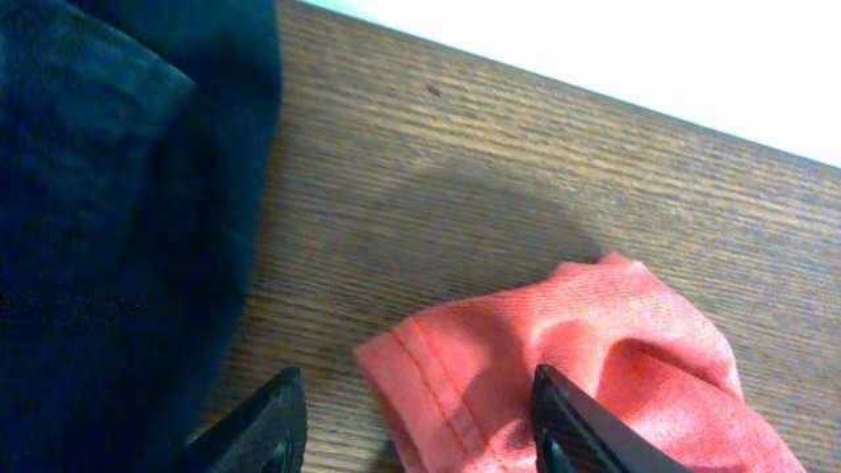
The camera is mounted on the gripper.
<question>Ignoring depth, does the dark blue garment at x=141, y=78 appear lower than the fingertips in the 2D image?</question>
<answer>No.</answer>
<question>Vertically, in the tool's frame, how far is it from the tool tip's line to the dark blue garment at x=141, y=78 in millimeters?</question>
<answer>Up: 66 mm.</answer>
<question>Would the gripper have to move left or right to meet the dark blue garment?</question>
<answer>Left.</answer>
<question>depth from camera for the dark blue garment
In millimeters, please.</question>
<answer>66 mm.</answer>
